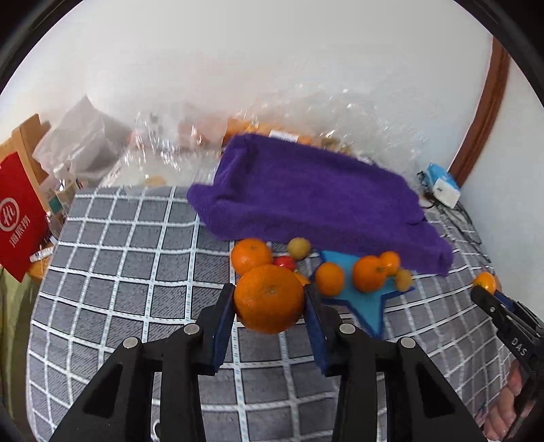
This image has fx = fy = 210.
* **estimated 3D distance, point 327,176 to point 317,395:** 13.1 inches
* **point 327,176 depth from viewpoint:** 14.0 inches
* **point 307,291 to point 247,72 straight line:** 18.4 inches
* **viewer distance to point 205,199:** 8.2 inches
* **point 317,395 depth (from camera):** 5.4 inches
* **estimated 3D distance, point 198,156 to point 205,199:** 5.3 inches
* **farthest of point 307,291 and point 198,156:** point 198,156
